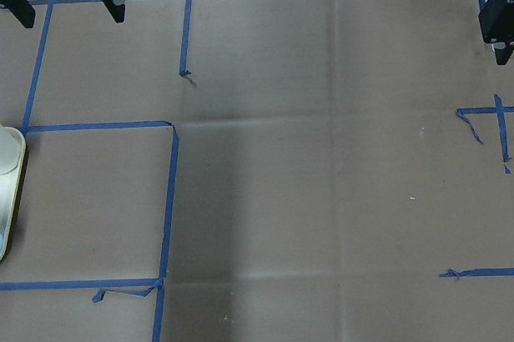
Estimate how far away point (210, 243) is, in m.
0.813
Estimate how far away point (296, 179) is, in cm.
84.4
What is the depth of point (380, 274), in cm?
78.2
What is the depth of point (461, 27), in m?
0.941
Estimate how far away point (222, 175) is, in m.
0.858
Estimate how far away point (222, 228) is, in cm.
82.6
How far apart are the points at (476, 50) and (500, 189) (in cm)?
23.0
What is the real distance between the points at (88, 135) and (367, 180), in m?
0.432
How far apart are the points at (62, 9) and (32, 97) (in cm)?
16.5
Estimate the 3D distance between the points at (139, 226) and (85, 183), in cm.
11.1
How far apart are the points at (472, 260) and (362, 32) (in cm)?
39.3
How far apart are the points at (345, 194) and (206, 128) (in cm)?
23.7
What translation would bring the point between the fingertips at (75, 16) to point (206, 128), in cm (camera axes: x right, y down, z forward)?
7.2, 11.5, 30.2
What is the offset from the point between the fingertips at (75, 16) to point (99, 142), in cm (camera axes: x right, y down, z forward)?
-9.1, 13.6, 30.2
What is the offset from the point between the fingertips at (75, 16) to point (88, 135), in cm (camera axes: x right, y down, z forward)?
-11.0, 12.6, 30.7
